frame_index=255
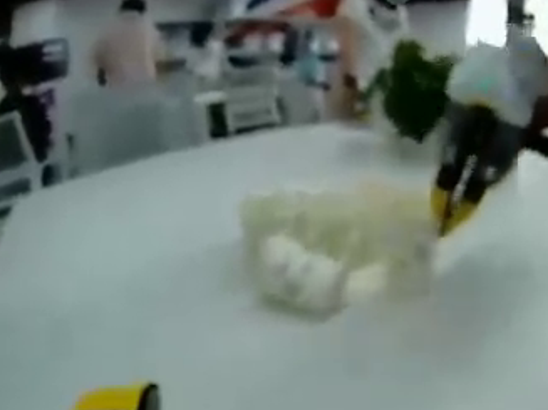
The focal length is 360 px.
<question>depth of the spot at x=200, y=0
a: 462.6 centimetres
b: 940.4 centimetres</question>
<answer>a: 462.6 centimetres</answer>
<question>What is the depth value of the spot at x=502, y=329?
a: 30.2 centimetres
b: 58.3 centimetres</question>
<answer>a: 30.2 centimetres</answer>
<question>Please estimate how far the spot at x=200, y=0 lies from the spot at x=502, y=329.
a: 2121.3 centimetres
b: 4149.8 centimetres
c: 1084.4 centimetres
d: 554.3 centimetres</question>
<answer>d: 554.3 centimetres</answer>
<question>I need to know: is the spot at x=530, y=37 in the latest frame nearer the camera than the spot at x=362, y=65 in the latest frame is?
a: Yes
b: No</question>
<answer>a: Yes</answer>
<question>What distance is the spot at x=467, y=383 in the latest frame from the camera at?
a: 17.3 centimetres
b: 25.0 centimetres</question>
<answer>b: 25.0 centimetres</answer>
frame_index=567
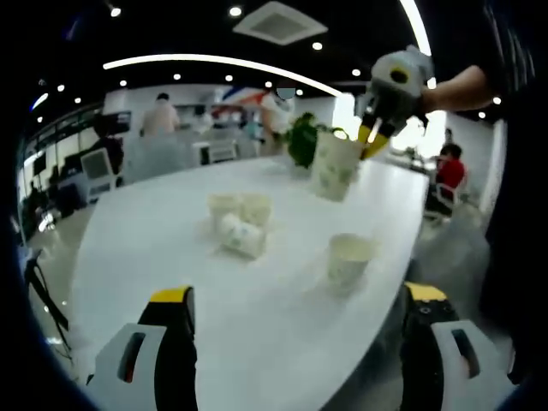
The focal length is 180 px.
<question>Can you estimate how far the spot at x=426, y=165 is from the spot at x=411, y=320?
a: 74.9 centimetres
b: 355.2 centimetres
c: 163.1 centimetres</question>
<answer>b: 355.2 centimetres</answer>
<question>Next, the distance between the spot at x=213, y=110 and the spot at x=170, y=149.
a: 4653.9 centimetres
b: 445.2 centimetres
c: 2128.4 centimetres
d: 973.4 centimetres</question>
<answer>b: 445.2 centimetres</answer>
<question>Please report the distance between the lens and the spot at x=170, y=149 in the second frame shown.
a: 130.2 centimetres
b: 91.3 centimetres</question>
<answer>b: 91.3 centimetres</answer>
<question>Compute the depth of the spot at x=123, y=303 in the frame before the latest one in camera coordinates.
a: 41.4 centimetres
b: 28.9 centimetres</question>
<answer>a: 41.4 centimetres</answer>
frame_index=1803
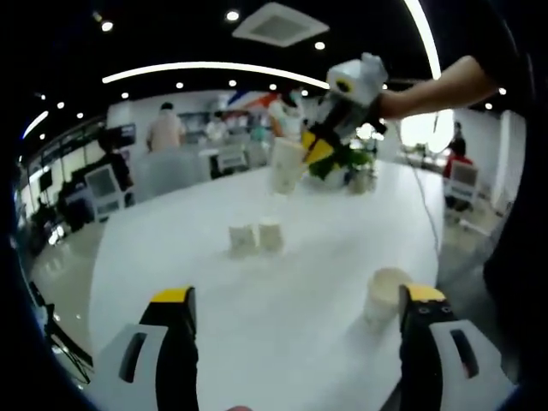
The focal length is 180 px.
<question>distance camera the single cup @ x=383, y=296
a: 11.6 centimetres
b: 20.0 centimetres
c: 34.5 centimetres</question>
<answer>b: 20.0 centimetres</answer>
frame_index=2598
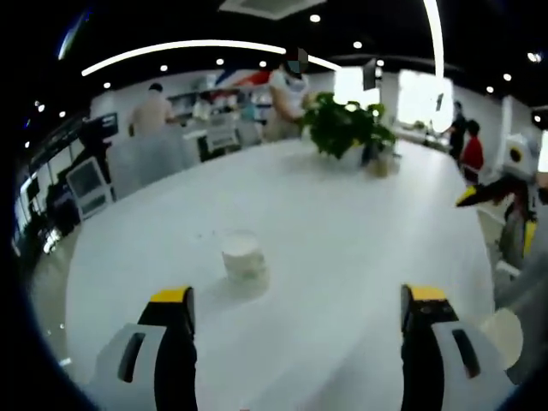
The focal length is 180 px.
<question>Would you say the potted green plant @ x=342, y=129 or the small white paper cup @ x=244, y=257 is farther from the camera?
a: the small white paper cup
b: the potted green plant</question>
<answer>b: the potted green plant</answer>
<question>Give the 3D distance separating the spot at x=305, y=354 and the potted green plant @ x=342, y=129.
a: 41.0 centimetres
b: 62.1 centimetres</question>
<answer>b: 62.1 centimetres</answer>
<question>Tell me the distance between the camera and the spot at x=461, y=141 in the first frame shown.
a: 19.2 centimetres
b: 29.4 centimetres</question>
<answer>b: 29.4 centimetres</answer>
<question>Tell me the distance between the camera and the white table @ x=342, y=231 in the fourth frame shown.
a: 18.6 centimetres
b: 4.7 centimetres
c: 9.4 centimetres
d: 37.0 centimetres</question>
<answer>d: 37.0 centimetres</answer>
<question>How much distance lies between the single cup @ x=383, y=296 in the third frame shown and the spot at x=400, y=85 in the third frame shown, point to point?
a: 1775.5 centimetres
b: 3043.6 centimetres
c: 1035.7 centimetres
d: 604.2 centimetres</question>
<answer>d: 604.2 centimetres</answer>
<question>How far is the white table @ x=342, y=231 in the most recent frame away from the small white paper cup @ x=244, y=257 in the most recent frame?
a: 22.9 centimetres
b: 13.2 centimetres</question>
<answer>a: 22.9 centimetres</answer>
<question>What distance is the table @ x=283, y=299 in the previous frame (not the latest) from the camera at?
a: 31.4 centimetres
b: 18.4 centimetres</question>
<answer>a: 31.4 centimetres</answer>
